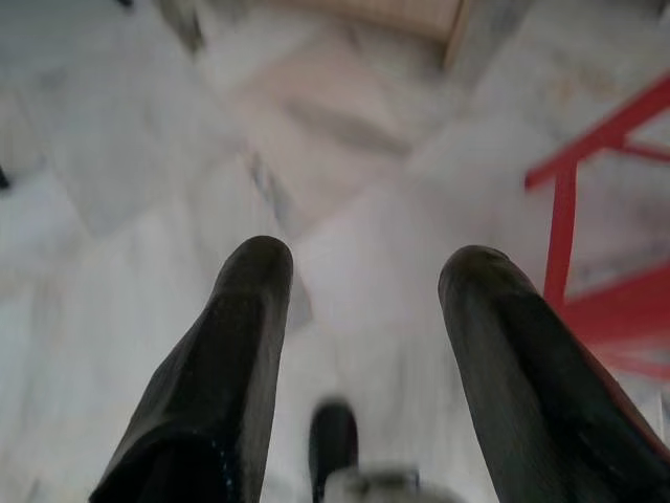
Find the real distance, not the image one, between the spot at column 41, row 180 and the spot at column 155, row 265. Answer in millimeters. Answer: 311 mm
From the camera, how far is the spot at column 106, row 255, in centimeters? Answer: 73.2 cm
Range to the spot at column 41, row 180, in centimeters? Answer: 80.2 cm
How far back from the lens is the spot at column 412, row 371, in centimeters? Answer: 65.7 cm
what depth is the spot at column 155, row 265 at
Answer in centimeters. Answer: 71.7 cm
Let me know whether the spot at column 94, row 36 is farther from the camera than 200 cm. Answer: no
